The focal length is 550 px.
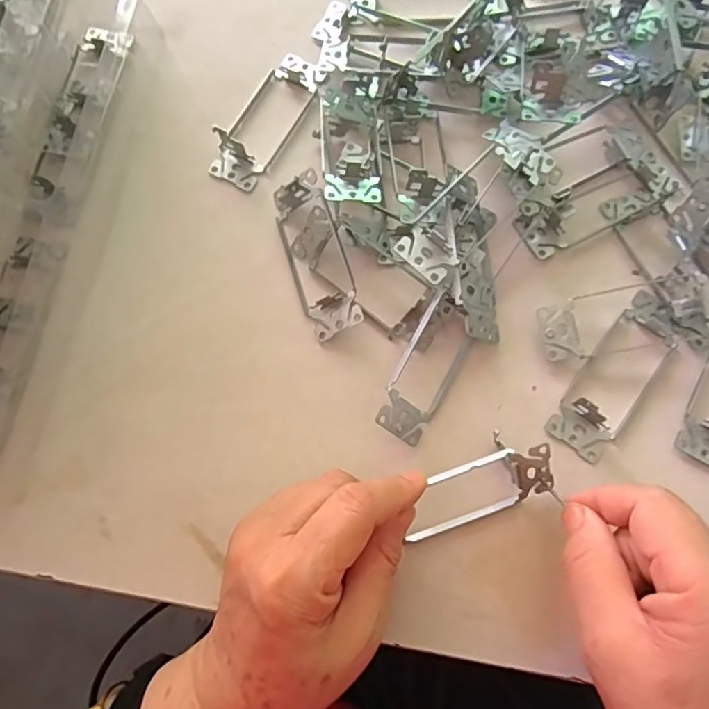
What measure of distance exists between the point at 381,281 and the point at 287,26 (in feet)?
0.678

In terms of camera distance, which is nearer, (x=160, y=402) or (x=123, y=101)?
(x=160, y=402)

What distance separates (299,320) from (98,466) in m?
0.144

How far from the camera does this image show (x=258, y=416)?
0.318 m

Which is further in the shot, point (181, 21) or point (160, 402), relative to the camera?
point (181, 21)

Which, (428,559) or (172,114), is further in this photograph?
(172,114)

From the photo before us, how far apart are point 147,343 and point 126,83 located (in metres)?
0.184

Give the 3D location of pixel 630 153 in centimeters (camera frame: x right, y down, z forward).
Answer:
(17.2, -12.5, 34.0)

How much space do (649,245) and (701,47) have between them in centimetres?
14.9

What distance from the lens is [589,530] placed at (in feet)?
0.829

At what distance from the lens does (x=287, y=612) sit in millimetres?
222

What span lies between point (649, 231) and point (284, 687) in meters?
0.321

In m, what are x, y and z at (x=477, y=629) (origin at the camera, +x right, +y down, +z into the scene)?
(0.064, 0.143, 0.285)

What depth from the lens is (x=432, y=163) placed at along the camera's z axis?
35.0cm

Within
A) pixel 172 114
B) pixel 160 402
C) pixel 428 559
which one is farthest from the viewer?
pixel 172 114

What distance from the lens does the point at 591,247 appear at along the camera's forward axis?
13.23 inches

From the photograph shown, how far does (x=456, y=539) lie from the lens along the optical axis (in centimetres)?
29.8

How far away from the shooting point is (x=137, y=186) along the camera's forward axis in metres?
0.357

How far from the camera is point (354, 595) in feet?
0.827

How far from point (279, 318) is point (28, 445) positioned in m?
0.162

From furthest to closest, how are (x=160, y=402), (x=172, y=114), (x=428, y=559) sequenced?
1. (x=172, y=114)
2. (x=160, y=402)
3. (x=428, y=559)

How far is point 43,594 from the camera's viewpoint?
92.2cm

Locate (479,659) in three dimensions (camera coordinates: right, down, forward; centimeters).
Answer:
(6.5, 15.7, 28.1)
